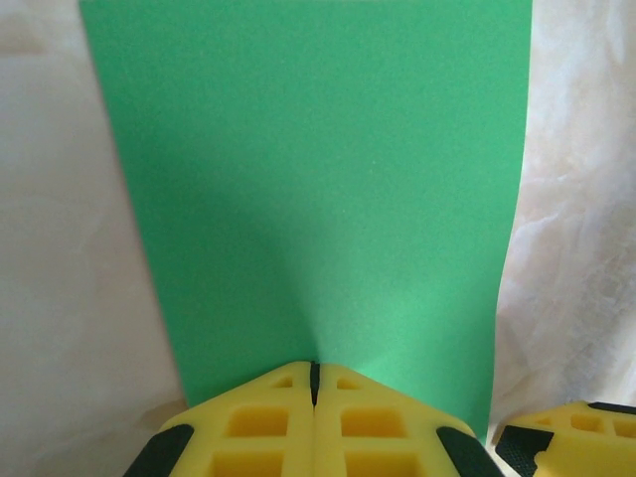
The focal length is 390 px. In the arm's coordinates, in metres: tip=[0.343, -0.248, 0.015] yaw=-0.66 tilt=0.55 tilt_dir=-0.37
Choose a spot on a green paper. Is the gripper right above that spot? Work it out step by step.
Green paper: pixel (321, 151)
Going straight down, the gripper lands at: (310, 379)
Error right in the image ≈ 0.002 m
Error up in the image ≈ 0.055 m
Image right, in the arm's axes = (cos(yaw), sin(yaw)) = (cos(-0.66), sin(-0.66)) = (0.790, -0.613)
Image up, in the arm's axes = (-sin(yaw), cos(yaw)) = (0.613, 0.790)
Move = error right × image right + error up × image up = 0.002 × (0.790, -0.613) + 0.055 × (0.613, 0.790) = (0.035, 0.042) m
Target = tip + move = (0.343, -0.248) + (0.035, 0.042) = (0.378, -0.206) m
Length of the move = √(0.035² + 0.042²) = 0.055 m
Lined up (within 0.02 m)? 0.055 ≥ 0.02, so no
